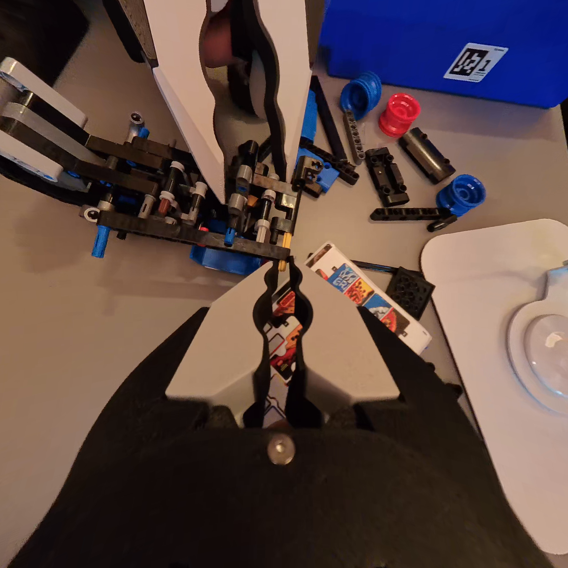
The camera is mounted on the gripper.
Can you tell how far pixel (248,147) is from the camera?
13.9 cm.

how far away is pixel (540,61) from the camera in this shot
22.3 cm.

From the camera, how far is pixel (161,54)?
10.1 cm.

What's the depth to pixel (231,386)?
6.5 cm.

